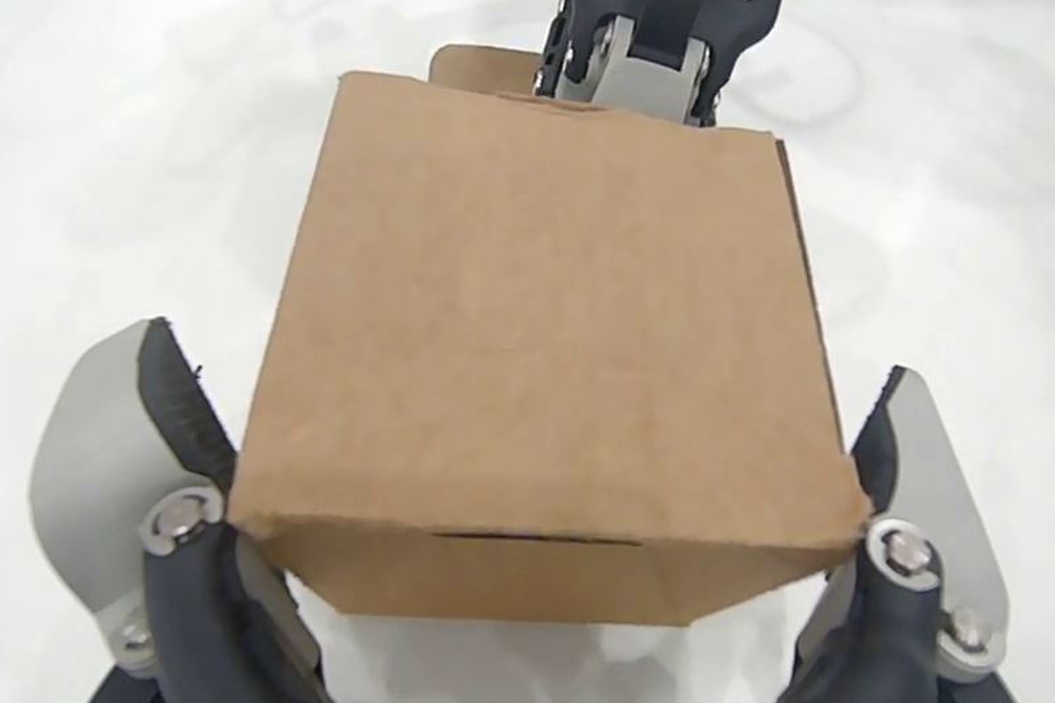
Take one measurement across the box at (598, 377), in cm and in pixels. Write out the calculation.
True size ≈ 8.1 cm
Edge pixels: (273, 329), (835, 412)
Size in pixels = sqrt((835 - 273)^2 + (412 - 329)^2) = 568 px
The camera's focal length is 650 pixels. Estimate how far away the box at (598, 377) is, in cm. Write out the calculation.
Distance from the camera = focal length * true size / size in pixels = 650 * 8.1 / 568 = 9.3 cm
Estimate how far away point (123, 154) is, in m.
0.195
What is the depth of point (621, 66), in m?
0.131
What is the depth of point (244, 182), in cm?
19.6
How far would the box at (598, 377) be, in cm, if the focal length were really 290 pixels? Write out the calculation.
Distance from the camera = focal length * true size / size in pixels = 290 * 8.1 / 568 = 4.1 cm
